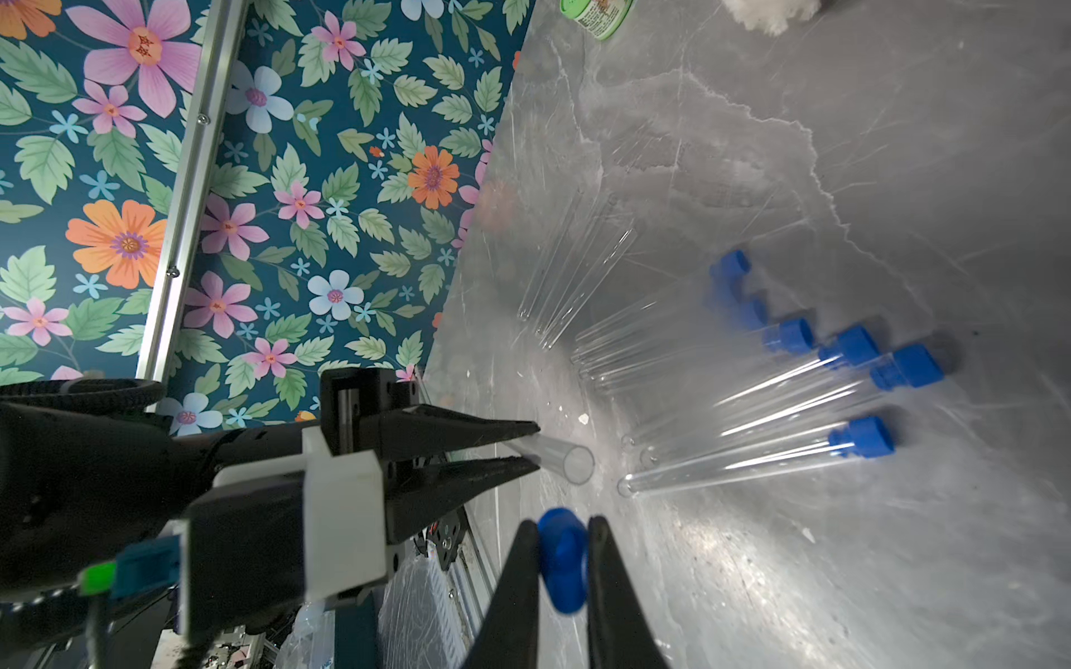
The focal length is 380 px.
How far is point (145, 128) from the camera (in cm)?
52.3
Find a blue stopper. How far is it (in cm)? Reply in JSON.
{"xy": [563, 533], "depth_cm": 8.9}
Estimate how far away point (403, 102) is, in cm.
64.2
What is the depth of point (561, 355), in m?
0.366
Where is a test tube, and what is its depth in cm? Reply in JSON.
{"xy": [842, 442], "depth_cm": 16.3}
